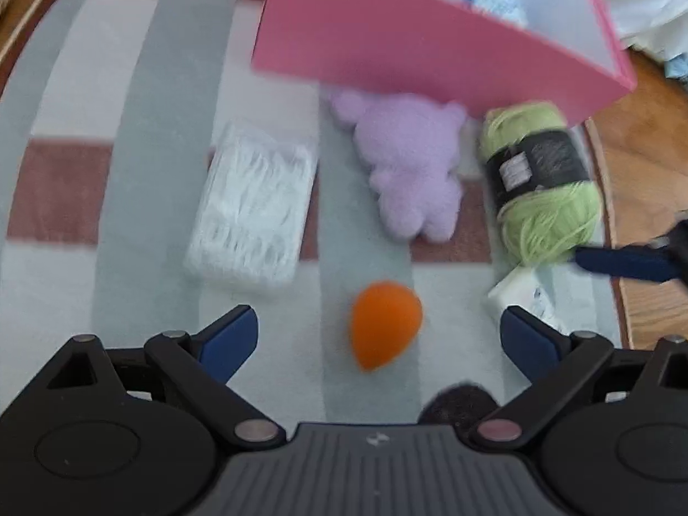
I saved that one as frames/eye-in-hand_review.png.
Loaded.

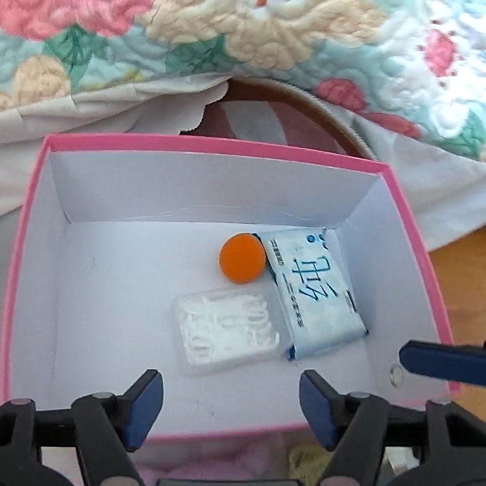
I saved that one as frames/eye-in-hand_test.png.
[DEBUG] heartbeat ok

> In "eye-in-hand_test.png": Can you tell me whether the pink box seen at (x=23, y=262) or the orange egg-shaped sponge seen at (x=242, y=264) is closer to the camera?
The pink box is closer.
